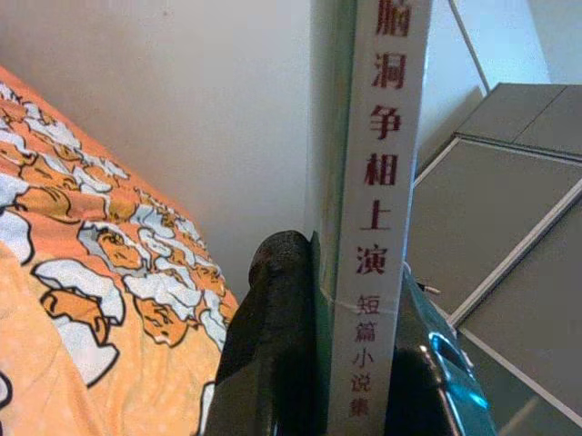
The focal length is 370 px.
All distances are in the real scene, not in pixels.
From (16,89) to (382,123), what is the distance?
132.6 centimetres

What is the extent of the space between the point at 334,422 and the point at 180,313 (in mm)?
721

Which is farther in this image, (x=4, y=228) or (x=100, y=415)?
(x=4, y=228)

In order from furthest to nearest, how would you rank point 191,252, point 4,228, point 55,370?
1. point 191,252
2. point 4,228
3. point 55,370

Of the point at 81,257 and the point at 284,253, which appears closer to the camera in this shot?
the point at 284,253

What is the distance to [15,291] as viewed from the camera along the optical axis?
0.422 meters

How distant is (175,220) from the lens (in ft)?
4.125

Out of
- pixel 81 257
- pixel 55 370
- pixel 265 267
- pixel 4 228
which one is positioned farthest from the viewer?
pixel 81 257

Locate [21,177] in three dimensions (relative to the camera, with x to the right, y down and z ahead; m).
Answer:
(-0.516, -0.081, 0.691)

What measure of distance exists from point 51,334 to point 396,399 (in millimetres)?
470

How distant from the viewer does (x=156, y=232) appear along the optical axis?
3.298 ft

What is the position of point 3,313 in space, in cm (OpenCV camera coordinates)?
(-30.4, 9.8, 38.3)

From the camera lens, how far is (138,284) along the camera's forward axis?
2.223 ft

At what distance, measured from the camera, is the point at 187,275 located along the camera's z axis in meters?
0.916

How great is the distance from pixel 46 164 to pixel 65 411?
24.78 inches

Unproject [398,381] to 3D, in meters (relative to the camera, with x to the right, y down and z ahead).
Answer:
(0.017, 0.027, 0.061)

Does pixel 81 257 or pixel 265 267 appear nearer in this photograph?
pixel 265 267

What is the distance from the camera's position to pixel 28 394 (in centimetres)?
34.3

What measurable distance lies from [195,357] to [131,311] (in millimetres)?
136

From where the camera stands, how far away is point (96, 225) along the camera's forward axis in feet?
2.438

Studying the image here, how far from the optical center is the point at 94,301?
0.539 metres

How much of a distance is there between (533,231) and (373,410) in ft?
5.183

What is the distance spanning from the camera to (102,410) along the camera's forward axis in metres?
0.404
